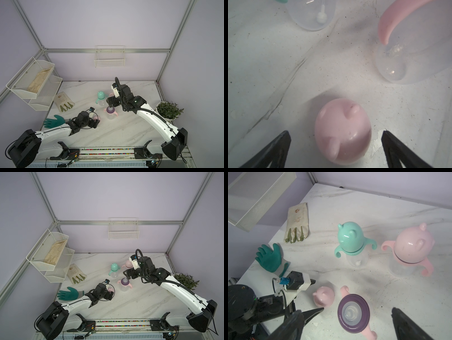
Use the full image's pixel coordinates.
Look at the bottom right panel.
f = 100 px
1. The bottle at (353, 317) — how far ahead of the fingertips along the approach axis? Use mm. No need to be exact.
59 millimetres
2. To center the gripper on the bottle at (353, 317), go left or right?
Right
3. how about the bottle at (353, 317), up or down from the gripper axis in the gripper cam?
Down
